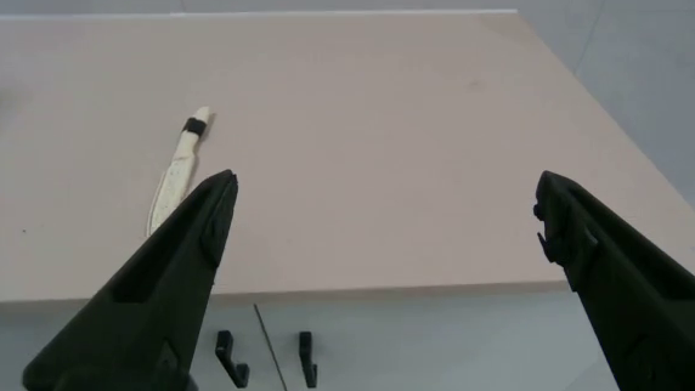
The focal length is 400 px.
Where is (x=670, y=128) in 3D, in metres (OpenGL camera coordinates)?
(0.887, 0.186, -1.055)

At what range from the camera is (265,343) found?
0.42 m

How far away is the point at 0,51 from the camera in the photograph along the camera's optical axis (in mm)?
605

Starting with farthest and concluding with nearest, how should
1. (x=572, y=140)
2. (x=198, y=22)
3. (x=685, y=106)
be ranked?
(x=685, y=106)
(x=198, y=22)
(x=572, y=140)

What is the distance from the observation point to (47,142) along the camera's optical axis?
454 millimetres

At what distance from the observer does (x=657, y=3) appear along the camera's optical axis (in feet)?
2.62

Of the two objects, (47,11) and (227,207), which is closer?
(227,207)

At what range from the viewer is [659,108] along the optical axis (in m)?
1.00

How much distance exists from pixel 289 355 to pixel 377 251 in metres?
0.18

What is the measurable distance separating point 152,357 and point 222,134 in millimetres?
421

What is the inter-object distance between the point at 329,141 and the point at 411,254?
0.576ft

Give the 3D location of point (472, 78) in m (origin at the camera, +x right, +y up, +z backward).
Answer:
(0.179, 0.169, -0.566)

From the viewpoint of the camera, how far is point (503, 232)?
1.204 feet

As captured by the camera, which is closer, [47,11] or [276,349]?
[276,349]

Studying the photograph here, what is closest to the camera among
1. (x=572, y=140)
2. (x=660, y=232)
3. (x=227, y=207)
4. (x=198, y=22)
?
(x=227, y=207)

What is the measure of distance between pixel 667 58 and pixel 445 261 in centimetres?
94.0

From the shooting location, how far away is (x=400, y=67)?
0.58 meters

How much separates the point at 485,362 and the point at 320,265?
26.0 cm

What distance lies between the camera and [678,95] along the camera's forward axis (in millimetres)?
973

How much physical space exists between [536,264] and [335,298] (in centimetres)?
17.6

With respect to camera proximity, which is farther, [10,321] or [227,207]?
[10,321]

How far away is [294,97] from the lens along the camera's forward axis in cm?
52.2

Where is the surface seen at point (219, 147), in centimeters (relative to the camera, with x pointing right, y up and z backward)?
(-14.3, 5.4, -45.1)
